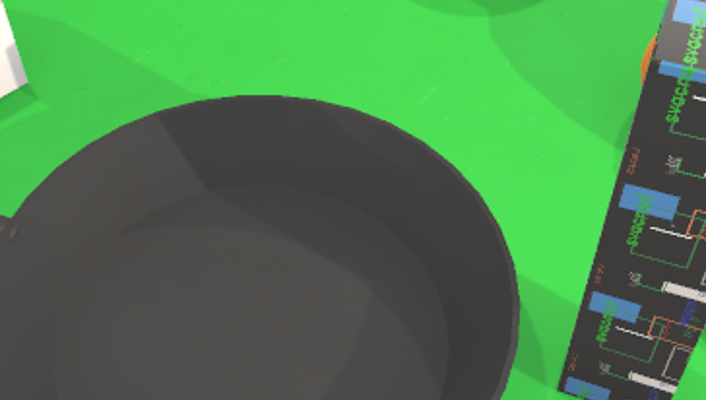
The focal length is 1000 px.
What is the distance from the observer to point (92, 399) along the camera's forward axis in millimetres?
453

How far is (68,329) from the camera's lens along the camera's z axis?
47.7 cm

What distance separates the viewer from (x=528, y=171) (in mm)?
548

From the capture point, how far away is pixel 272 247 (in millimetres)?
509

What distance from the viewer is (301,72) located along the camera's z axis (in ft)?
1.966

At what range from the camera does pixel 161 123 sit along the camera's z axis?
515 mm

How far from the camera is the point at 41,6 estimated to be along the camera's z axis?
642 mm

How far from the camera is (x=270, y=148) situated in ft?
1.737

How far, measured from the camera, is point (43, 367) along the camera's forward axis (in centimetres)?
45.6
